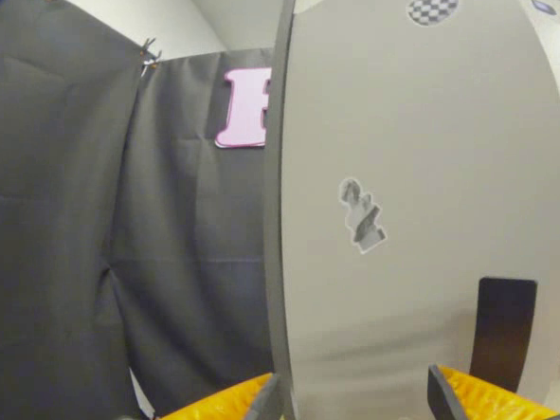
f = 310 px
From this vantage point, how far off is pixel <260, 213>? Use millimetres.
~896mm.
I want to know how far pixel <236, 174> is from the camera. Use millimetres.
~923mm.
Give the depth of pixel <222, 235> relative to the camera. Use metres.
~0.882m.
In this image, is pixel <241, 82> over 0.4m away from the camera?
Yes.
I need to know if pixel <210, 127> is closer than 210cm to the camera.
Yes.
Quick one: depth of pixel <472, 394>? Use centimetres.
~8.7cm.
